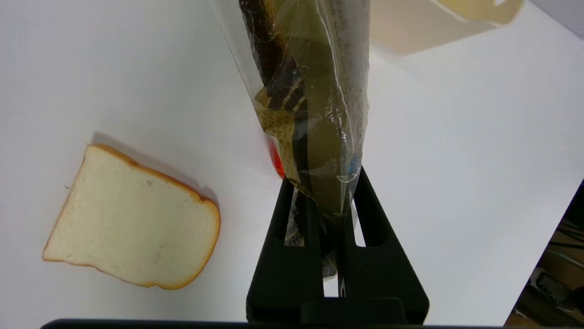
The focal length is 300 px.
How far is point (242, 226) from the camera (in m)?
0.310
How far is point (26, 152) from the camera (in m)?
0.264
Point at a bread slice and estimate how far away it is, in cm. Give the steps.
Pixel: (137, 229)
Opposite edges: (67, 199), (208, 259)
Size in pixels = √((208 − 67)² + (259 − 199)²) = 153 px
Physical size ≈ 13.4 cm
Distance = focal length × physical size ÷ size in pixels = 300 × 13.4 ÷ 153 = 26.3 cm
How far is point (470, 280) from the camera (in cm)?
37.3
